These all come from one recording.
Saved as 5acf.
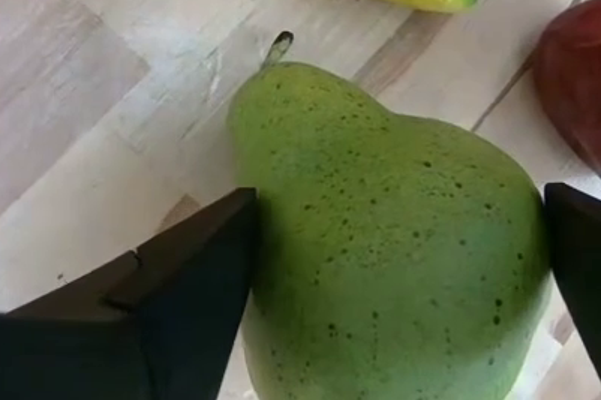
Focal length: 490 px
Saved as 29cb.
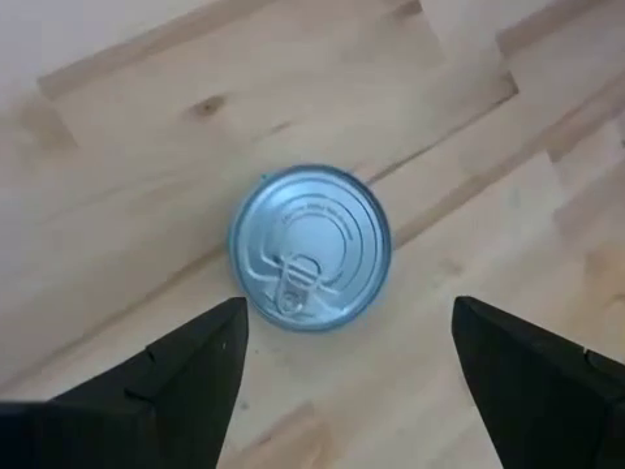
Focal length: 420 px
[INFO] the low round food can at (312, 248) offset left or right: Left: 1.3 cm
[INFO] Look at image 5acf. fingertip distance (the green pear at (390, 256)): 2.3 cm
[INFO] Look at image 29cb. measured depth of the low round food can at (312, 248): 21.6 cm
